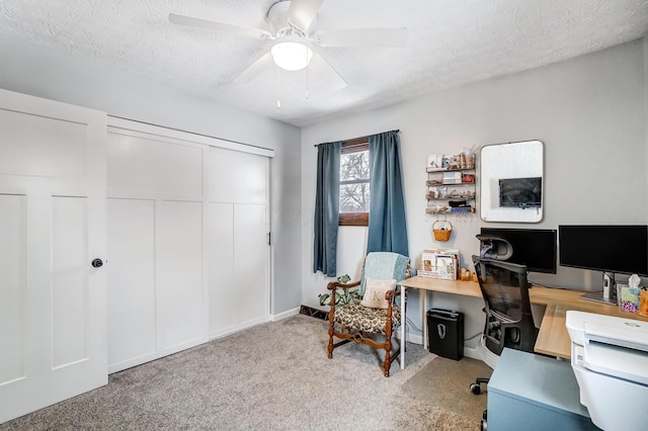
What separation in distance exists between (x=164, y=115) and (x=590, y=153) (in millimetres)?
3573

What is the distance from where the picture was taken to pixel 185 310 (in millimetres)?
3131

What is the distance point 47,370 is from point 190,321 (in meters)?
1.15

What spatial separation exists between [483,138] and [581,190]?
864 mm

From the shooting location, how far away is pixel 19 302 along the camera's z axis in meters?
2.09

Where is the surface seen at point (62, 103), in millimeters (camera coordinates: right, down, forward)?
(-1847, -789, 2250)

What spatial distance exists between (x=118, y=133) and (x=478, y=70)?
121 inches

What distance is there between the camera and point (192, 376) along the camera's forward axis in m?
2.58

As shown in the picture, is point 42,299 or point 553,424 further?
point 42,299

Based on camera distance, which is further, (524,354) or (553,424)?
(524,354)

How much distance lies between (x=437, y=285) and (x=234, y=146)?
2.52m

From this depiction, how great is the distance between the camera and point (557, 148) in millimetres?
2547

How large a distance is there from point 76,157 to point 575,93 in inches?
149

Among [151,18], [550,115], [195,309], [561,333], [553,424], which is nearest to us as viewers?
[553,424]

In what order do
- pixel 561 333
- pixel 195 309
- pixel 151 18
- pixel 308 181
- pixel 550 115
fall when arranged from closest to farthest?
pixel 561 333 → pixel 151 18 → pixel 550 115 → pixel 195 309 → pixel 308 181

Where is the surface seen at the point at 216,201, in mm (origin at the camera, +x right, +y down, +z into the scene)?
(-1149, -146, 3398)

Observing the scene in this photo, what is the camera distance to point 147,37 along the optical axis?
2.19 m

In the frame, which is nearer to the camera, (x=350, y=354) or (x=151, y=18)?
(x=151, y=18)

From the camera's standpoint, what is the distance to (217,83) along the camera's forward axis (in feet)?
9.59

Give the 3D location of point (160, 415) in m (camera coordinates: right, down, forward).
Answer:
(-1.07, 1.31, 2.08)

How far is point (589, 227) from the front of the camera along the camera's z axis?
223cm

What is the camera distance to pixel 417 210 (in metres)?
3.30

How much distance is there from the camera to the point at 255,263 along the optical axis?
150 inches
